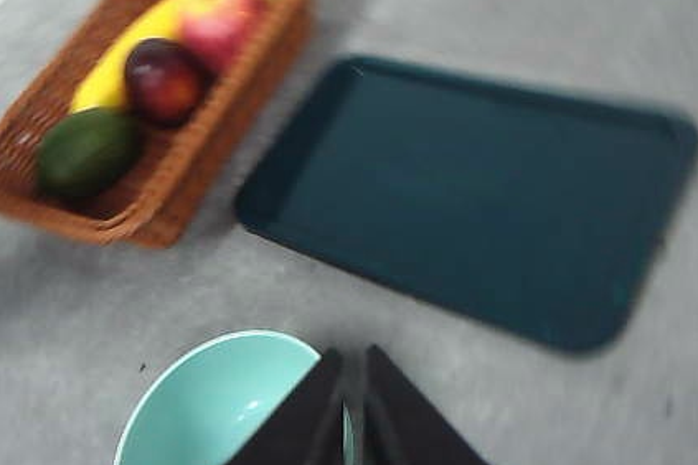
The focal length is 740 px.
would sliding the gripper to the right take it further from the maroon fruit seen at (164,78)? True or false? true
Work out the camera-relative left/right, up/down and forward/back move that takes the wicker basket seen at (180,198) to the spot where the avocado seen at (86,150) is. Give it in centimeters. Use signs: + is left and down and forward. 7.2, -3.4, 2.7
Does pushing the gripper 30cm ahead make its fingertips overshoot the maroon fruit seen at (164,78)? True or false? false
